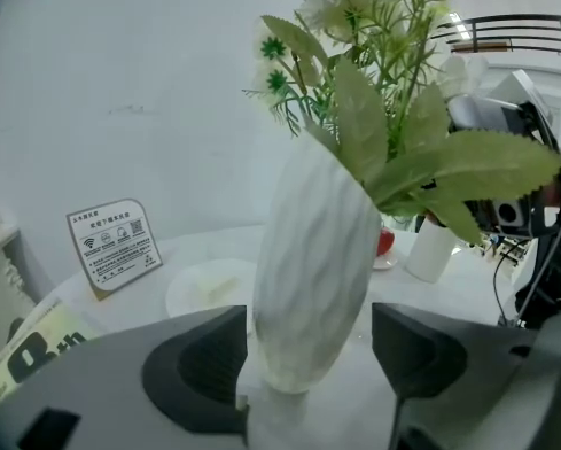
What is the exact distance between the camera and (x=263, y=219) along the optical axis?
0.500 meters

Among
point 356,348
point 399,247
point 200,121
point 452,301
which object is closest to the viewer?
point 356,348

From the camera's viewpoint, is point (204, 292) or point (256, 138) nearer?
point (204, 292)

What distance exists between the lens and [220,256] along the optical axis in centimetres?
33.1

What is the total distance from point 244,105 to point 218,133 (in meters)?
0.093

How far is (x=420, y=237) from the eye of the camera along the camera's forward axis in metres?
0.310

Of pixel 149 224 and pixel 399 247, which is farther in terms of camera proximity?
pixel 399 247

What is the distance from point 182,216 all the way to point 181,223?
0.061 ft

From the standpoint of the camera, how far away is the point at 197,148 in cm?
37.1

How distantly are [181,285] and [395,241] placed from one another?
0.578 metres

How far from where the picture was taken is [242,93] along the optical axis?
0.350 meters

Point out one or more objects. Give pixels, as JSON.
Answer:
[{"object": "ribbed white vase", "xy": [310, 258]}]

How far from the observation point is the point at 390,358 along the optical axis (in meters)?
0.058

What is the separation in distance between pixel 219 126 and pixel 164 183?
18.3 cm

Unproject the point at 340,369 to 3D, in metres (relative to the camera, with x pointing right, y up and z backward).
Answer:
(0.060, -0.163, -0.153)

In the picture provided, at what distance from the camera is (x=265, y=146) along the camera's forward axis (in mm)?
421

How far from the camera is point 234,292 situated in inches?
9.47

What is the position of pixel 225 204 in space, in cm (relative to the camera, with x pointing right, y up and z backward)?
(-14.4, 5.1, -44.6)
